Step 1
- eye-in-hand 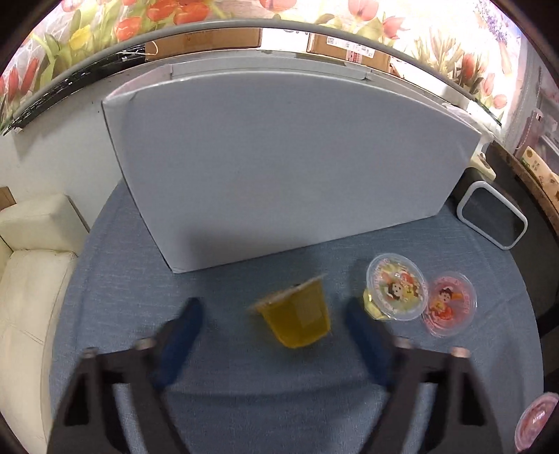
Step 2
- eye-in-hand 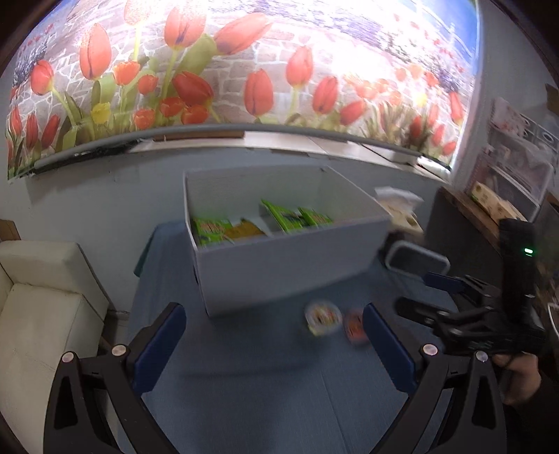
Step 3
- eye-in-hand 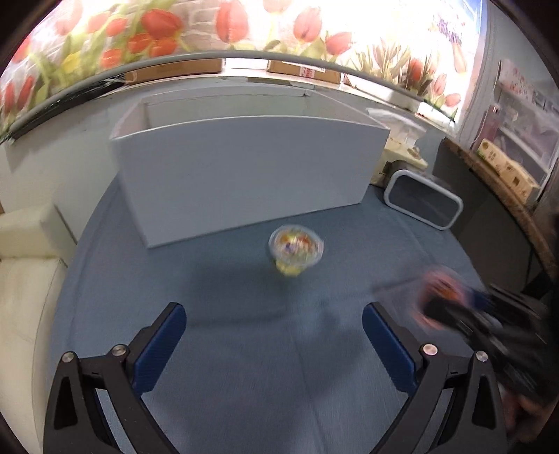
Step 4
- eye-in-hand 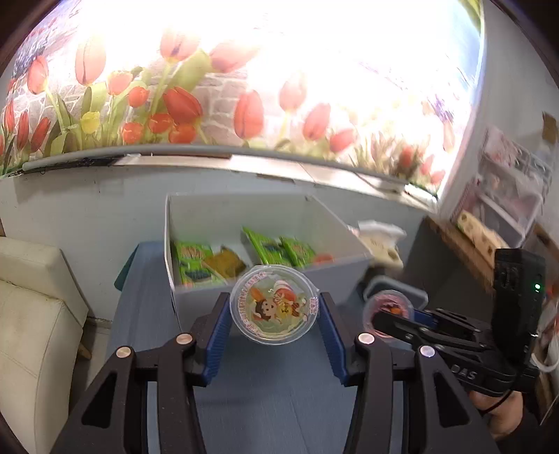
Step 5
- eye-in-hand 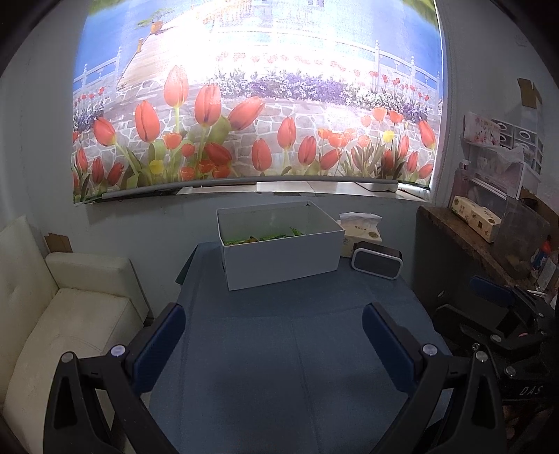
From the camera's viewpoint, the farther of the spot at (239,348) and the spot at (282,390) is the spot at (239,348).
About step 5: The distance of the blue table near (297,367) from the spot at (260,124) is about 61.2 centimetres.
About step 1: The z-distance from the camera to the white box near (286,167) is 9.9 centimetres.
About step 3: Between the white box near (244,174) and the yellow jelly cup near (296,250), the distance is 8.1 centimetres.
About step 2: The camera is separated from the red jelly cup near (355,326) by 27.1 centimetres.
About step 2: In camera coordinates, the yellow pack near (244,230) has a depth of 36.0 centimetres.
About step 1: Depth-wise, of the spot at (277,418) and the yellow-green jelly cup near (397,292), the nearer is the spot at (277,418).
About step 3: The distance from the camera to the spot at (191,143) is 14.0 centimetres.
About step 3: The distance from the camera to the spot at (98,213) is 21.7 centimetres.
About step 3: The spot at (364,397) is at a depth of 12.8 centimetres.
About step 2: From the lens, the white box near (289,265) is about 25.8 centimetres away.
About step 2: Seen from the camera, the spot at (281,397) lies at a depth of 19.5 centimetres.
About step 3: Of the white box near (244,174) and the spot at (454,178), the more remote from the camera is the spot at (454,178).
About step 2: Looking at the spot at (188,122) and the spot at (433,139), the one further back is the spot at (433,139).
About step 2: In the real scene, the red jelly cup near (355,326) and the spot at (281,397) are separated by 14.0 centimetres, point to point.
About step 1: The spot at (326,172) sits 10.9 centimetres from the camera.
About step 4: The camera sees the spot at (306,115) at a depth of 38.6 centimetres.
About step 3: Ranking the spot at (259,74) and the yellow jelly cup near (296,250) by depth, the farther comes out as the spot at (259,74).
